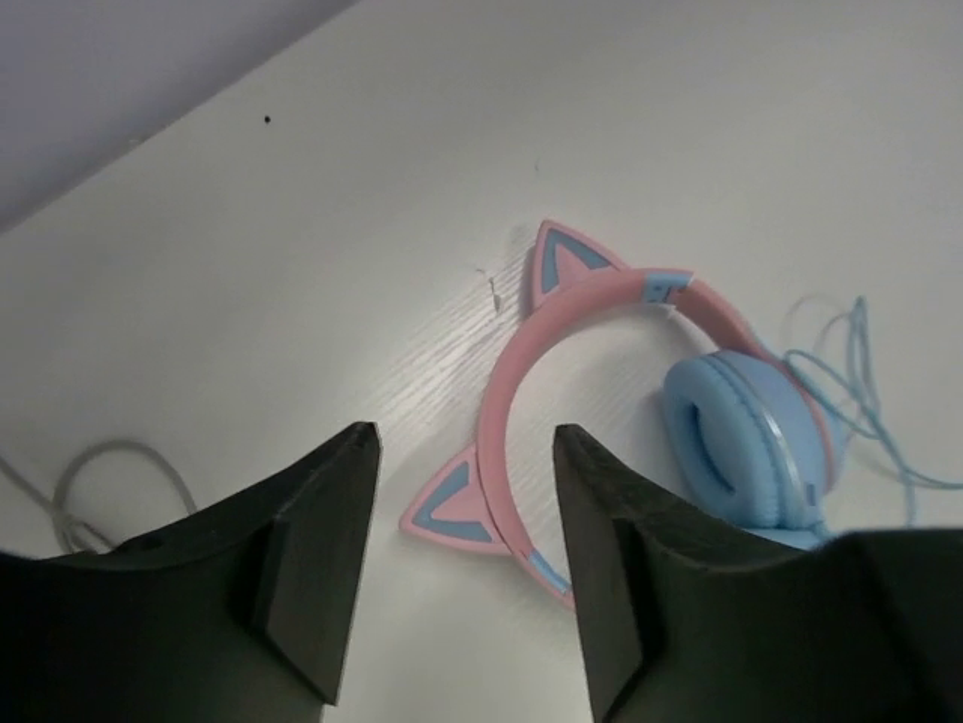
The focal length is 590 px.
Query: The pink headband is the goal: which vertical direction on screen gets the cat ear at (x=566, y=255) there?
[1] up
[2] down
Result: [2]
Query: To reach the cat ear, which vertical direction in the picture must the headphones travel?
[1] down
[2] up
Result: [2]
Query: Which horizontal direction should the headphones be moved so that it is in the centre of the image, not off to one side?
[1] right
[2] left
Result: [2]
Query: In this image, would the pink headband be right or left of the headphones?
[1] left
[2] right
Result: [1]
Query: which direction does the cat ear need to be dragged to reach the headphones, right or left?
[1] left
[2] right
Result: [2]
